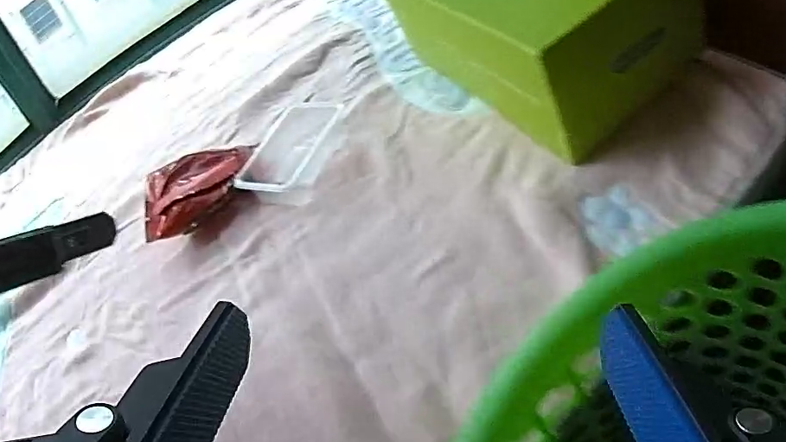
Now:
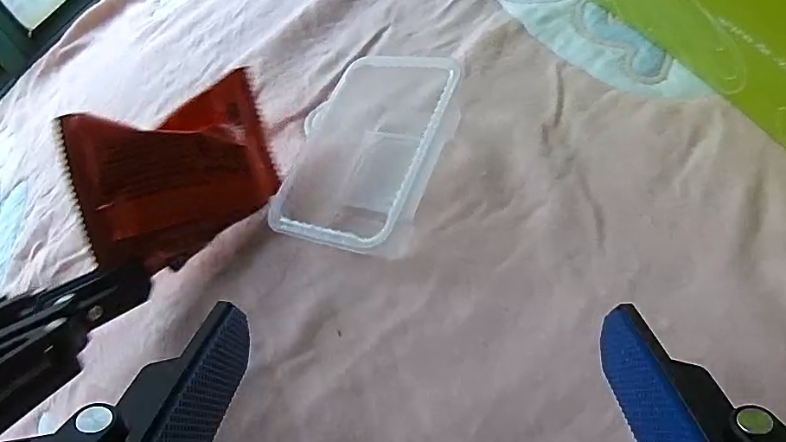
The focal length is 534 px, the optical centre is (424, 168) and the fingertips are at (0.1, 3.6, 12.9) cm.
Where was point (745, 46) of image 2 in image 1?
[487, 75]
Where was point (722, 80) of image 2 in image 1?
[493, 102]
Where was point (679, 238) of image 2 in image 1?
[452, 180]
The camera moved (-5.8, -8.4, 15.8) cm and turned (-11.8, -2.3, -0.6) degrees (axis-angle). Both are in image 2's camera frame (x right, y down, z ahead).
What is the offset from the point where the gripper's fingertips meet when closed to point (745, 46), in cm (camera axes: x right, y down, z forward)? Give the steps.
Same point in image 1: (487, 75)
Lens distortion: too large to triangulate
Depth by eye ≈ 15.6 cm
Right of the camera ≈ 11.0 cm
Down from the camera ≈ -4.2 cm
From the fingertips = (right, down, depth) - fingertips = (11.0, -4.2, 15.6) - (0.1, 3.6, 12.9) = (10.9, -7.8, 2.7) cm
Would closing now pinch that exact spot? no
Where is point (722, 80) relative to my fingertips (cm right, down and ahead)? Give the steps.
Same point in image 1: (493, 102)
Lens distortion: too large to triangulate
Depth by eye ≈ 18.5 cm
Right of the camera ≈ 11.7 cm
Down from the camera ≈ -3.5 cm
From the fingertips = (right, down, depth) - fingertips = (11.7, -3.5, 18.5) - (0.1, 3.6, 12.9) = (11.6, -7.1, 5.6) cm
Would closing now pinch that exact spot? no
